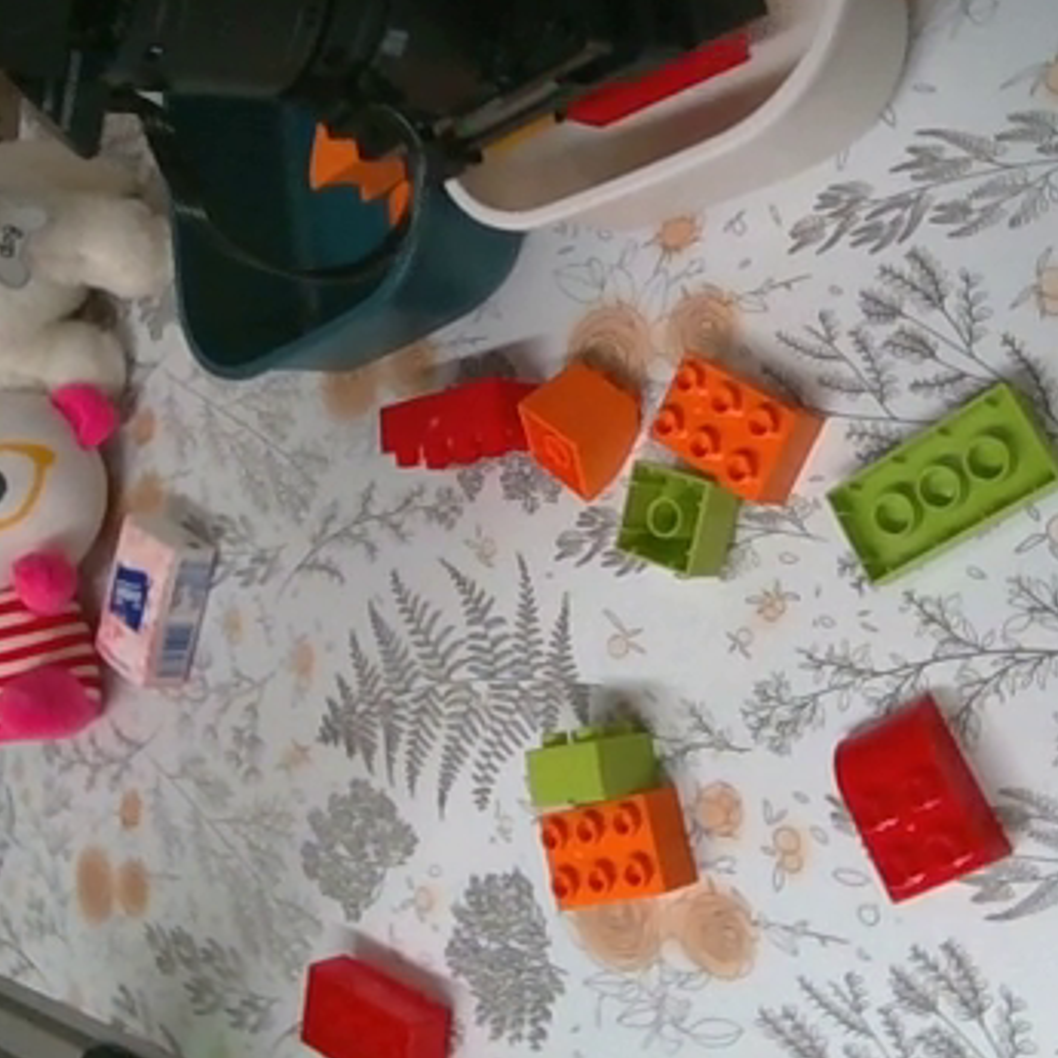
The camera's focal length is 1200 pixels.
Which would be the incorrect pick if the instruction was 'take the one on the right in this view', the green brick seen at (964, 473) or the orange lego seen at (719, 424)? Answer: the orange lego
Would the green brick seen at (964, 473) be on the right or left hand side of a person looking over the camera's shoulder? Answer: right
